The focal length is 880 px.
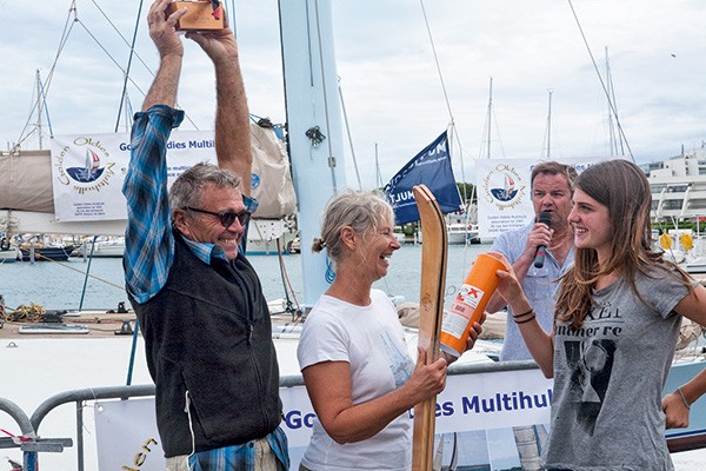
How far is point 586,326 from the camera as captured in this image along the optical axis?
2.62 meters

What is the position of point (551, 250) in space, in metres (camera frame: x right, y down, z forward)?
(0.95, 0.07, 4.25)

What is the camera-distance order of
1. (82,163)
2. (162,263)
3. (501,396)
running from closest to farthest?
1. (162,263)
2. (501,396)
3. (82,163)

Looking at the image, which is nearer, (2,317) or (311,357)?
(311,357)

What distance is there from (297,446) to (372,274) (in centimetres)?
125

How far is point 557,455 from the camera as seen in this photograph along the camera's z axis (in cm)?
266

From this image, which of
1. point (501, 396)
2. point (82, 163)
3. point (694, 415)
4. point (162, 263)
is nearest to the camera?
point (162, 263)

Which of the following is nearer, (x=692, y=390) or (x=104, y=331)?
(x=692, y=390)

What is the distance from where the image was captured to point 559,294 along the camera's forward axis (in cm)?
282

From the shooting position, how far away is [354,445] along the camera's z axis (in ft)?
9.32

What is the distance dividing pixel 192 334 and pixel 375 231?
0.69m

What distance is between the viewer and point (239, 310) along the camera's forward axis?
2670 millimetres

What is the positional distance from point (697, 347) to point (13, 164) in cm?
568

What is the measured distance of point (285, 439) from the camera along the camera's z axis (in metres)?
2.85

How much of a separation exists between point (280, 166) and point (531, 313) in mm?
4101

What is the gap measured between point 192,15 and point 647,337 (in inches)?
70.3

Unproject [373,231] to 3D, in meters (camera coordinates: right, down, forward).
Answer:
(0.07, -0.01, 2.88)

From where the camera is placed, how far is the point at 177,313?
2.59 m

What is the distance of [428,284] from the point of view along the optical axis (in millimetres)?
2926

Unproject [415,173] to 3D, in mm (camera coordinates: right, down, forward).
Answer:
(574, -564, 8062)

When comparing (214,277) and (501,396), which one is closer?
(214,277)

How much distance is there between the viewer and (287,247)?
338 inches

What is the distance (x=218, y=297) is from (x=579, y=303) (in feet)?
3.56
